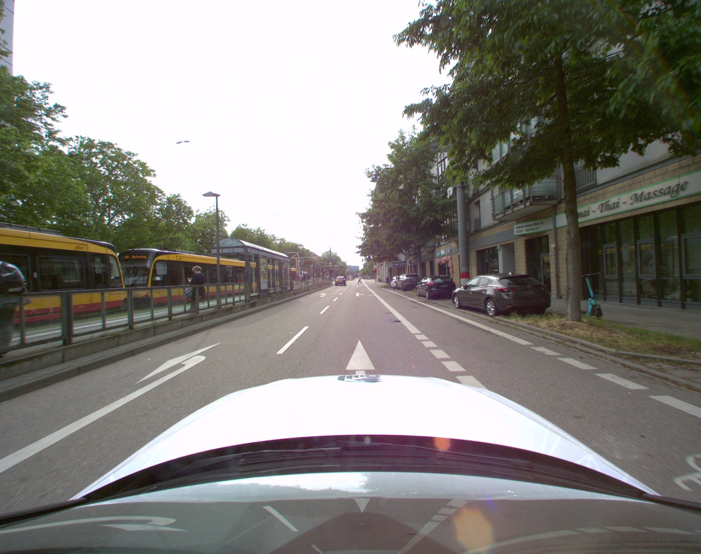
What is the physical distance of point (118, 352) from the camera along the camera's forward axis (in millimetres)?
5009

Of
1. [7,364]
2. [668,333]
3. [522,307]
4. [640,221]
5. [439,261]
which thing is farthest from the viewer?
[439,261]

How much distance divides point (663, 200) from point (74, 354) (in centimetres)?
1483

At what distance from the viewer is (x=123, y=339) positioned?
572cm

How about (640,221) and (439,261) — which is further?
(439,261)

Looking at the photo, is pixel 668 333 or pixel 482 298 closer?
pixel 668 333

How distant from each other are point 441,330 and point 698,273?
7.43 meters

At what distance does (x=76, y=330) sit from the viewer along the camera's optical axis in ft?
18.6

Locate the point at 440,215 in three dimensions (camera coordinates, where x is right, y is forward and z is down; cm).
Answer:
(622, 1912, -431)

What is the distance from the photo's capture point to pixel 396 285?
98.8 ft

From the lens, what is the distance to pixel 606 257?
9.97 metres

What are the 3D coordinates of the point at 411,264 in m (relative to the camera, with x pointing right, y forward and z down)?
(9.37, 43.75, -1.81)

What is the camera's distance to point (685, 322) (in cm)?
611

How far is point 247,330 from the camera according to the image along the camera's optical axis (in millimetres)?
7645

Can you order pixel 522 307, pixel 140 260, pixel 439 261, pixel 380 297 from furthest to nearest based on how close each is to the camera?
pixel 439 261 → pixel 380 297 → pixel 140 260 → pixel 522 307

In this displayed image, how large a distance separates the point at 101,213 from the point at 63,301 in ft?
152

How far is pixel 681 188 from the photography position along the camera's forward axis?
727cm

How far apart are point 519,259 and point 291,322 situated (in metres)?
13.0

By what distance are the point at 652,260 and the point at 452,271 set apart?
16.5 metres

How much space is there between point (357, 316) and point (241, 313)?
4.64m

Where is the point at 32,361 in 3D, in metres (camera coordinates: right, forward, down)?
(-5.03, 4.08, 1.32)

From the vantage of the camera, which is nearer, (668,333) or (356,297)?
(668,333)

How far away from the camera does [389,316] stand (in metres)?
9.83
